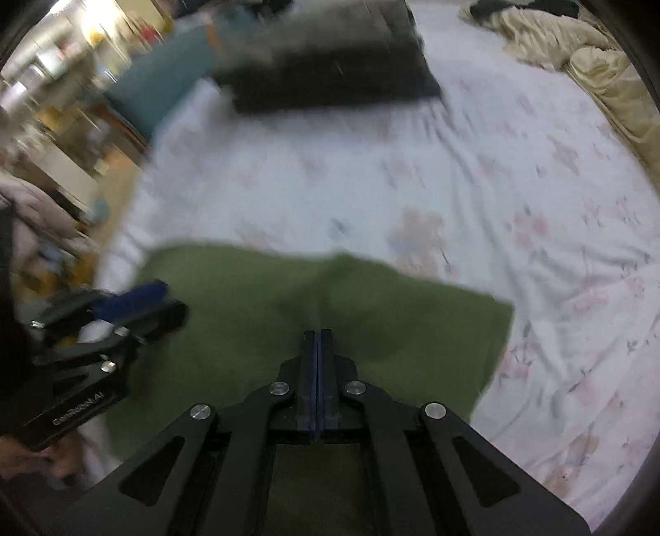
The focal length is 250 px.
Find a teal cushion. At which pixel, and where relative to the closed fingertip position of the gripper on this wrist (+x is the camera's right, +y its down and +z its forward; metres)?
[164,83], offset (-0.337, -0.450, 0.224)

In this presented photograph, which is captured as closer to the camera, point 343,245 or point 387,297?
point 387,297

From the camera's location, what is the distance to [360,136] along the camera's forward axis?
0.273 meters

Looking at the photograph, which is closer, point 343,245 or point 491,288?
point 491,288

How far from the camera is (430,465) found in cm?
4.8

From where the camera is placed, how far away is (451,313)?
12.7 cm

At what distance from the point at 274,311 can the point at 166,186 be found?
0.340 m

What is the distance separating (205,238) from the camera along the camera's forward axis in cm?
27.0

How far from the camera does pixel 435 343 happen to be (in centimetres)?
12.2

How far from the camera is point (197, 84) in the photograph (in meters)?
0.454

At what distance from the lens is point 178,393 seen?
0.137 m

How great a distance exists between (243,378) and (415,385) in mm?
96

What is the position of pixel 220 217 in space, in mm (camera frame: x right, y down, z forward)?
(-117, -67, 277)

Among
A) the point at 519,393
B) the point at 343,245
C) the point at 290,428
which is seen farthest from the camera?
the point at 343,245

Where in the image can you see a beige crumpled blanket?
[597, 69]

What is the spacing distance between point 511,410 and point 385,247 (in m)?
0.166

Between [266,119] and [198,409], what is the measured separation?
39.7 centimetres

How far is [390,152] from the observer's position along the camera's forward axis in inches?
9.79

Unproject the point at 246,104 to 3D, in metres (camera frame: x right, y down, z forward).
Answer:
(-0.116, -0.266, 0.323)
